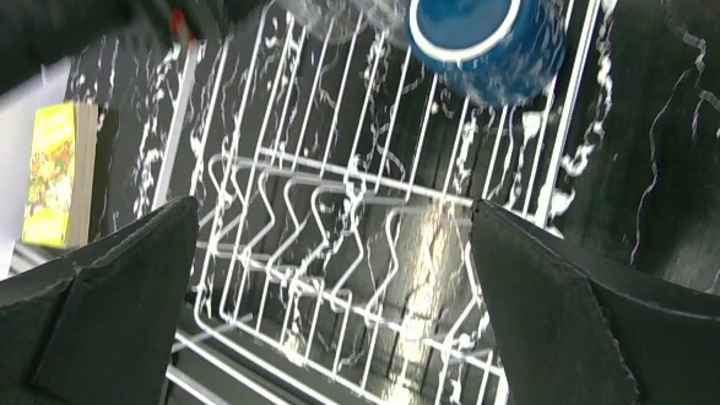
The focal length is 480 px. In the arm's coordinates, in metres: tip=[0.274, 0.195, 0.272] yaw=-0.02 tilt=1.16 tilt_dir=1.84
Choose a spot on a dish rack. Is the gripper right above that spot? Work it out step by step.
Dish rack: at (333, 246)
Spot straight below the gripper: (520, 231)
Error right in the image ~ -0.167 m
Error up in the image ~ -0.009 m
Image right, in the arm's axes = (cos(yaw), sin(yaw)) = (cos(-0.02), sin(-0.02)) = (1.000, -0.020)
Image up, in the arm's axes = (-sin(yaw), cos(yaw)) = (0.020, 1.000)
Move = error right * image right + error up * image up = -0.167 * (1.000, -0.020) + (-0.009) * (0.020, 1.000) = (-0.167, -0.006) m
Goal = tip + move = (0.274, 0.195) + (-0.167, -0.006) = (0.107, 0.189) m
Distance to move = sqrt((-0.167)**2 + (-0.006)**2) = 0.167 m
Lined up (within 0.02 m)? 0.167 >= 0.02, so no
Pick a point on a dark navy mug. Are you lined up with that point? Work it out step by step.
Dark navy mug: at (485, 26)
Spot straight below the gripper: (520, 231)
Error right in the image ~ 0.016 m (measured parallel to the ground, though from here the point appears left of the landing spot)
Error up in the image ~ 0.114 m
Image right, in the arm's axes = (cos(yaw), sin(yaw)) = (cos(-0.02), sin(-0.02)) = (1.000, -0.020)
Image up, in the arm's axes = (-sin(yaw), cos(yaw)) = (0.020, 1.000)
Move = error right * image right + error up * image up = 0.016 * (1.000, -0.020) + 0.114 * (0.020, 1.000) = (0.018, 0.114) m
Goal = tip + move = (0.274, 0.195) + (0.018, 0.114) = (0.292, 0.309) m
Distance to move = sqrt(0.018**2 + 0.114**2) = 0.115 m
Lined up (within 0.02 m)? 0.115 >= 0.02, so no
